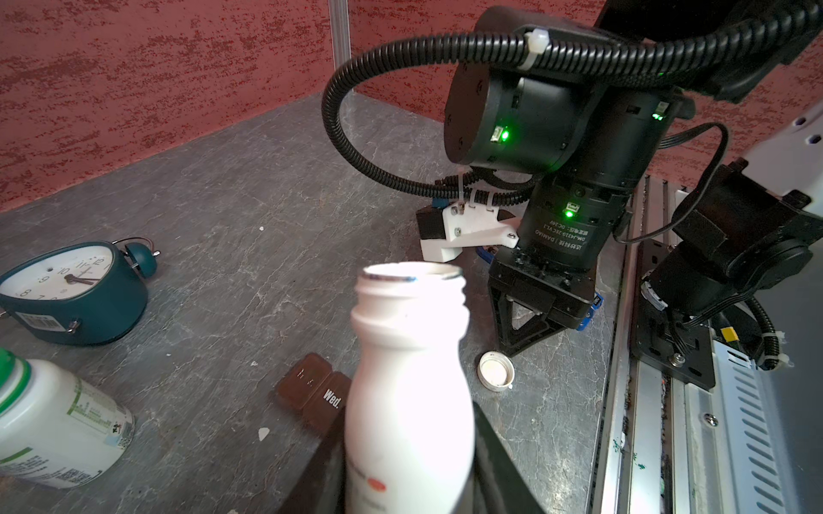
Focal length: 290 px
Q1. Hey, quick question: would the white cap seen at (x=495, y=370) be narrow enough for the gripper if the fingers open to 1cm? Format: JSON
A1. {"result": false}

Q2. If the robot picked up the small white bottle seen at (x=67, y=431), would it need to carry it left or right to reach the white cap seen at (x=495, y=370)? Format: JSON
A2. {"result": "right"}

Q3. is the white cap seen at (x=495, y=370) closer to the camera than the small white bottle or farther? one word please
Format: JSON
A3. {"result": "farther"}

